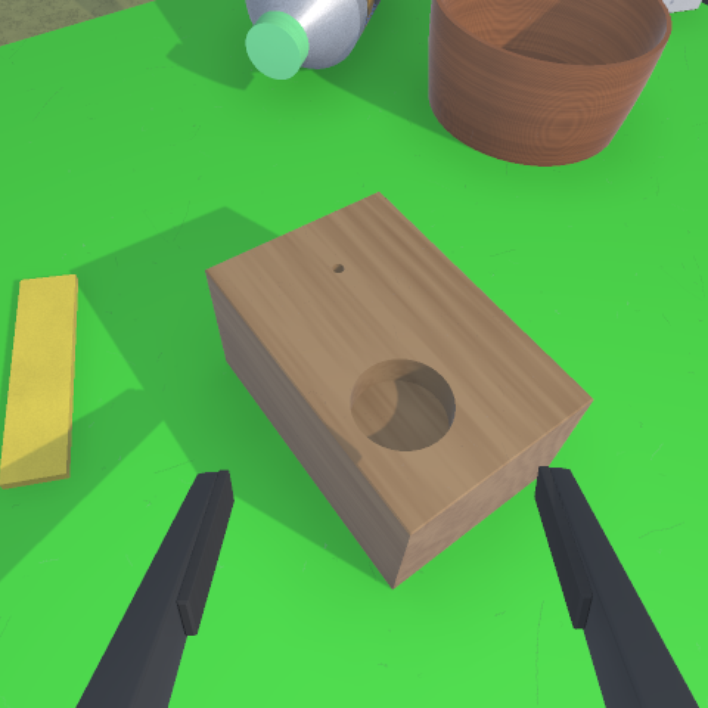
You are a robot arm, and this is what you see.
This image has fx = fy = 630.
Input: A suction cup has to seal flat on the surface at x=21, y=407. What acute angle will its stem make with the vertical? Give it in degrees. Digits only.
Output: 0
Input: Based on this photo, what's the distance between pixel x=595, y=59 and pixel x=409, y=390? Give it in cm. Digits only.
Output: 29.2
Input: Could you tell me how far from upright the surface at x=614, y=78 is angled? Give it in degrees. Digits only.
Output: 2
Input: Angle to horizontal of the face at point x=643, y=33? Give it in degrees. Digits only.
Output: 87
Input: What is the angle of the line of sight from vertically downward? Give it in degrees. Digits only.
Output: 34
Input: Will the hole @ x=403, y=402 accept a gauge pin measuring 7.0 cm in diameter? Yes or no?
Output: no
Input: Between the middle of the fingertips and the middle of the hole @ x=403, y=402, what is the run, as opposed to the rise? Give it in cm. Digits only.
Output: 4.1
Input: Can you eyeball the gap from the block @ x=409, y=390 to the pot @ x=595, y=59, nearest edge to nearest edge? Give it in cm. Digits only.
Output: 11.1
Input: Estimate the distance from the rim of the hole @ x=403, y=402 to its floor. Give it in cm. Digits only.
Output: 1.3
